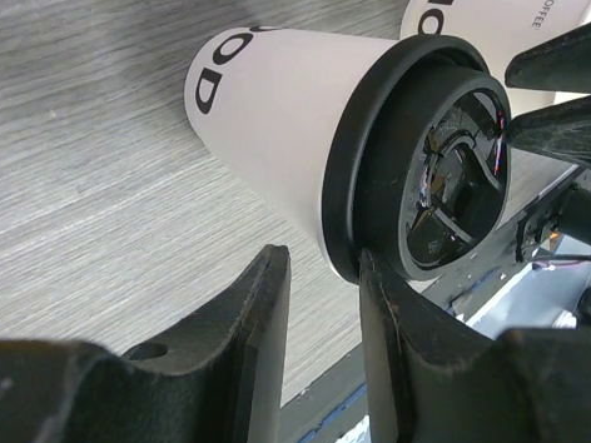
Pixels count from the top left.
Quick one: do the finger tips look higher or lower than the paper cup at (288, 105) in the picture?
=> In the picture, the finger tips appear lower than the paper cup at (288, 105).
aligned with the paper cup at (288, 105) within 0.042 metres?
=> Yes
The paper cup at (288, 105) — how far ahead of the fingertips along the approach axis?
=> Around 0.040 metres to go.
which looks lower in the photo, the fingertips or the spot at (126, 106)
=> The fingertips are lower in the photo.
